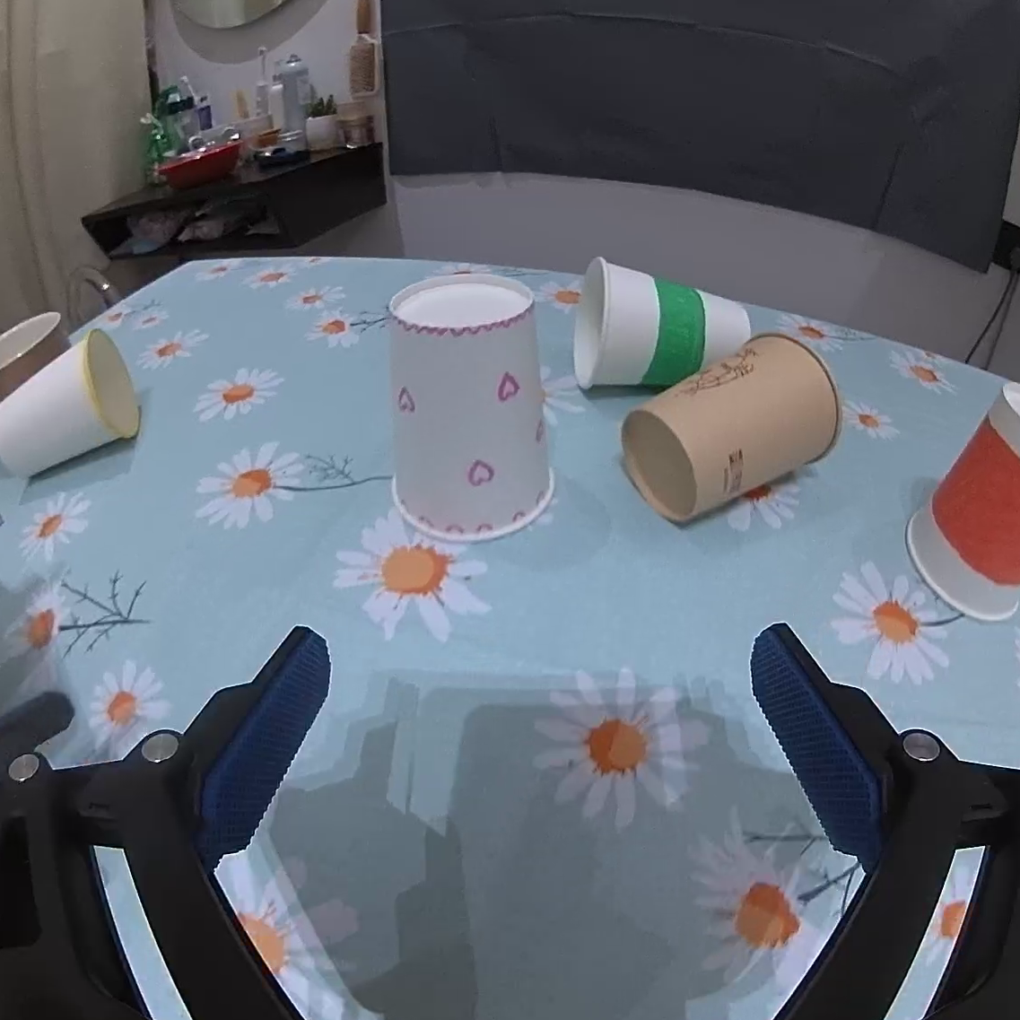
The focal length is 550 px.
From the camera's viewpoint, on which side of the heart-print paper cup at x=467, y=399 is the brown cup at x=756, y=415 located: right or left?
Answer: right
To approach the heart-print paper cup at x=467, y=399 from the side facing the brown cup at x=756, y=415, do I come in from the right or left, in the camera view?
Answer: right
